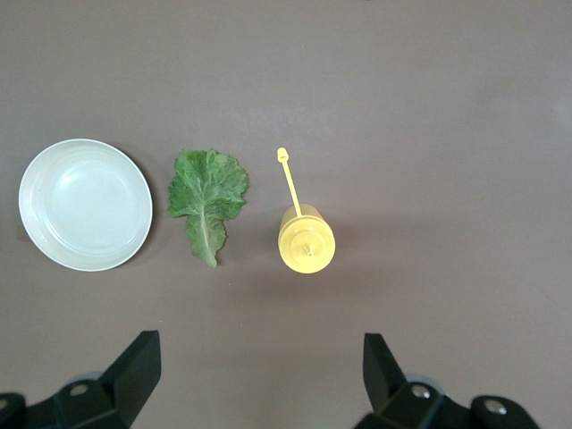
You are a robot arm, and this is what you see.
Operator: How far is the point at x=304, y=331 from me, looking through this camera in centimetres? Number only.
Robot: 56.0
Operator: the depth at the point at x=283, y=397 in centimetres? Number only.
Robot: 57.4
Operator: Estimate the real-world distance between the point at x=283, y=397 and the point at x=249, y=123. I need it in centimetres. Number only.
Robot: 44.8
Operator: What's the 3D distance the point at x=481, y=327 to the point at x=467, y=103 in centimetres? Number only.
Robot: 35.8
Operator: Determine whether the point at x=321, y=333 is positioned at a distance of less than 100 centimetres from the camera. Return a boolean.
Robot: true
